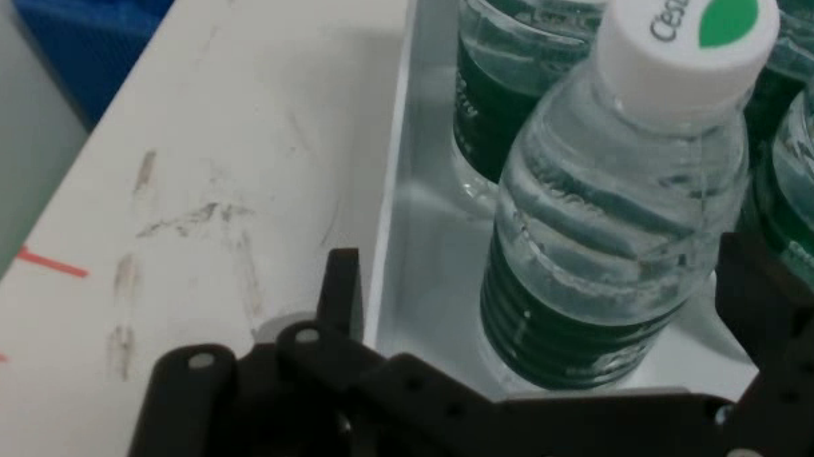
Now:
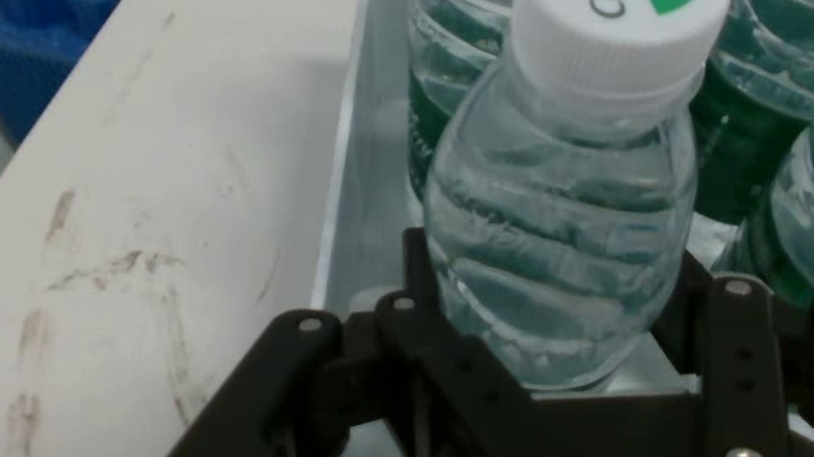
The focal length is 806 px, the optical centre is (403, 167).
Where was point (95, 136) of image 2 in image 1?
[171, 102]
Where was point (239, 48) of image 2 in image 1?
[297, 21]
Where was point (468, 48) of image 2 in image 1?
[511, 21]
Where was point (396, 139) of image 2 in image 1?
[442, 102]
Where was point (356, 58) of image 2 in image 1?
[409, 30]
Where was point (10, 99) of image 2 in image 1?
[79, 69]
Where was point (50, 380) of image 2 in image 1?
[143, 313]
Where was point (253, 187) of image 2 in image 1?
[313, 147]
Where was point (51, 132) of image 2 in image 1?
[132, 99]
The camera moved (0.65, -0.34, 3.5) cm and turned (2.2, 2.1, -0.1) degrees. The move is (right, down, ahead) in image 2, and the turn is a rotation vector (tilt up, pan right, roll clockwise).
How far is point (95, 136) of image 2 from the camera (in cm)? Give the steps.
Match in image 1: (171, 102)
Lens distortion: small
With the camera's turn undone = (171, 102) rotated by (-2.2, -2.1, 0.1) degrees = (139, 132)
Shift in x = 139 − 95 = 44 px
Pixels from centre = 139 − 403 = -264 px
Depth = (focal length × move right − pixels from centre × move ahead) ÷ shift = (806 × 0.65 − (-264) × 3.5) ÷ 44 = (523.9 − (-924)) ÷ 44 = 1447.9 ÷ 44 = 32.9 cm
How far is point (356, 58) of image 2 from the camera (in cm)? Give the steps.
Match in image 1: (409, 30)
Lens distortion: small
With the camera's turn undone = (409, 30) rotated by (-2.2, -2.1, 0.1) degrees = (380, 62)
Shift in x = 380 − 356 = 24 px
Pixels from centre = 380 − 403 = -23 px
Depth = (focal length × move right − pixels from centre × move ahead) ÷ shift = (806 × 0.65 − (-23) × 3.5) ÷ 24 = (523.9 − (-80.5)) ÷ 24 = 604.4 ÷ 24 = 25.2 cm
